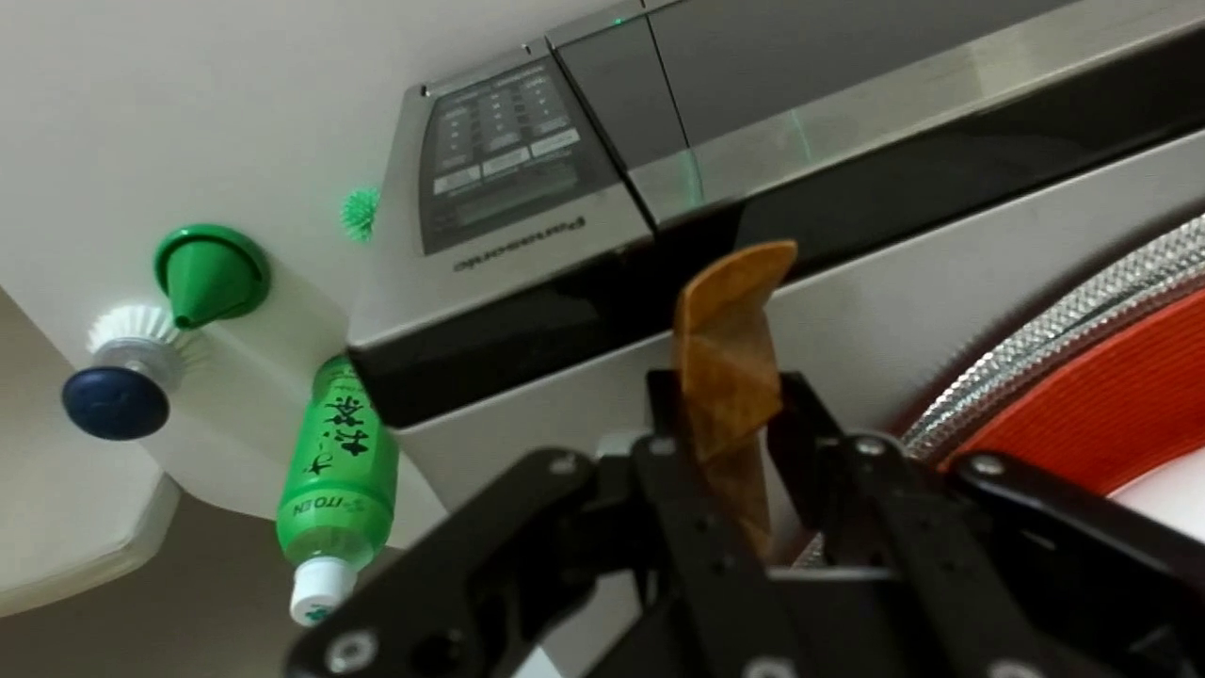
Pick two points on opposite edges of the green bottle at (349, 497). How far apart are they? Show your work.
Physical size ≈ 6.6 cm
Edge pixels: (286, 480), (393, 509)
Size in pixels = sqrt((393 - 286)^2 + (509 - 480)^2) = 111 px
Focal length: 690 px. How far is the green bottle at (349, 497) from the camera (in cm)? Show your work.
Depth = focal length * physical size / size in pixels = 690 * 6.6 / 111 = 41.0 cm
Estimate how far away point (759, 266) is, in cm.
15.2
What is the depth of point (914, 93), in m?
0.191
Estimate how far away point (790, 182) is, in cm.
17.7
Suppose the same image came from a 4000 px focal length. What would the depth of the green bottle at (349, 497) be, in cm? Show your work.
Depth = focal length * physical size / size in pixels = 4000 * 6.6 / 111 = 237.8 cm
